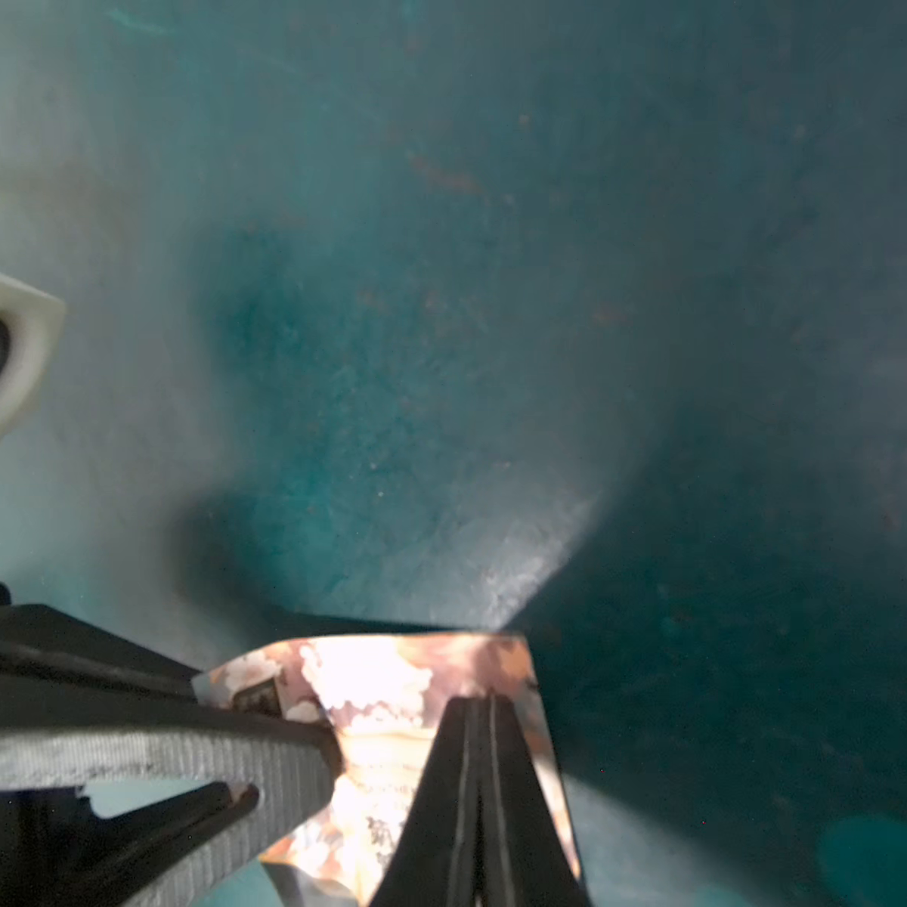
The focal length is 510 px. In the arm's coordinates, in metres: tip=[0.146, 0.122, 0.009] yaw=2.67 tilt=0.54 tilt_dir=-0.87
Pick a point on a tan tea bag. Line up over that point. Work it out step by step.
Tan tea bag: at (377, 674)
Going straight down, the gripper lands at: (479, 718)
Gap right in the picture ≈ -0.023 m
Gap up in the picture ≈ 0.003 m
Picture right, in the arm's axes = (cos(yaw), sin(yaw)) = (cos(2.67), sin(2.67)) = (-0.891, 0.454)
Picture up, in the arm's axes = (-sin(yaw), cos(yaw)) = (-0.454, -0.891)
Move = gap right * picture right + gap up * picture up = -0.023 * (-0.891, 0.454) + 0.003 * (-0.454, -0.891) = (0.019, -0.013) m
Goal = tip + move = (0.146, 0.122) + (0.019, -0.013) = (0.165, 0.109) m
Distance to move = sqrt(0.019^2 + (-0.013)^2) = 0.023 m
Lined up before the move (within 0.02 m)? 0.023 >= 0.02, so no
